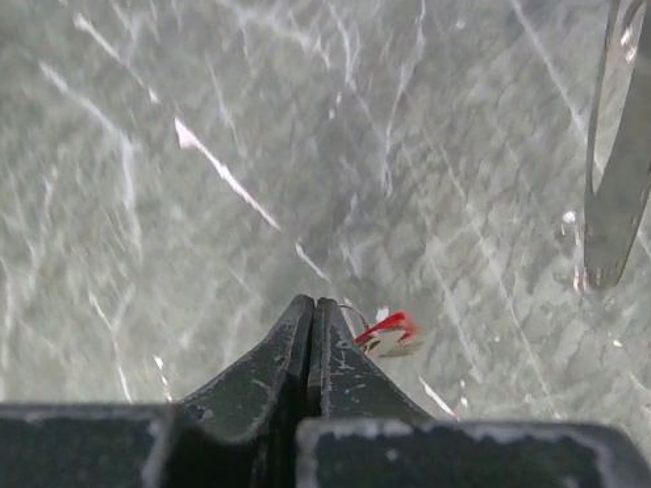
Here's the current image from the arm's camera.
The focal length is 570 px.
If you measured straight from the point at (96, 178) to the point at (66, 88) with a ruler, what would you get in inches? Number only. 2.8
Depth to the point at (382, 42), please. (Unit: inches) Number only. 13.4
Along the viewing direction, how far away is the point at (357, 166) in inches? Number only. 12.8
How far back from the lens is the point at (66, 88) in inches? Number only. 14.8
